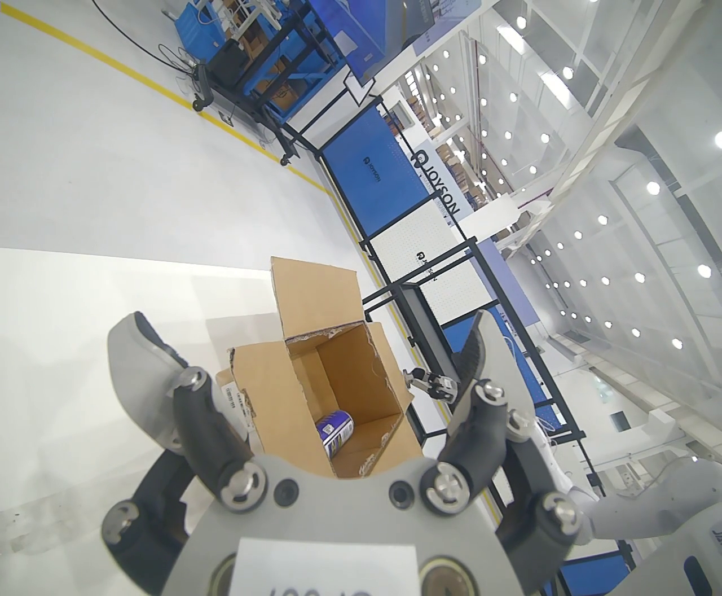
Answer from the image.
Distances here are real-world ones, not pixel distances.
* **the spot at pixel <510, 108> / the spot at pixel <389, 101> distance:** 233.7 cm
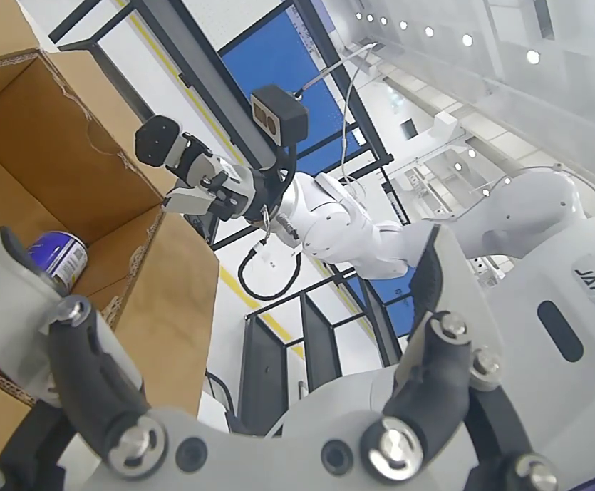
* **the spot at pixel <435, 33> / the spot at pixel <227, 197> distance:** 643.8 cm
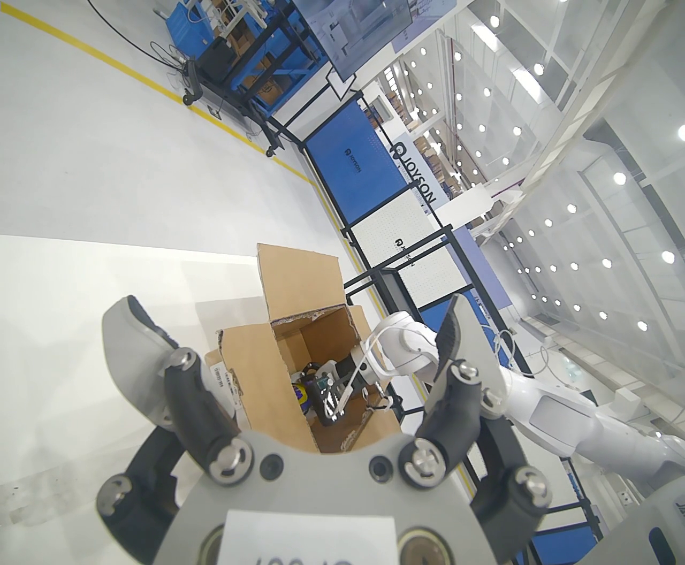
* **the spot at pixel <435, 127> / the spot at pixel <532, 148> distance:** 189.3 cm
